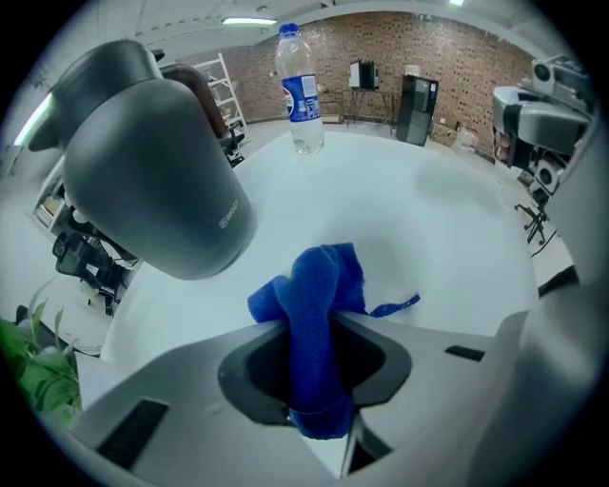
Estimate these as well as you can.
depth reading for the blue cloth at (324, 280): 10.1cm.
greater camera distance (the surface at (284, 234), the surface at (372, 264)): The surface at (284, 234).
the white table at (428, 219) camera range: 14.3cm.
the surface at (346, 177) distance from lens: 20.2cm.
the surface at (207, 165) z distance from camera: 8.8cm.
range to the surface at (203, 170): 8.6cm.
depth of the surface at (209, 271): 12.7cm.
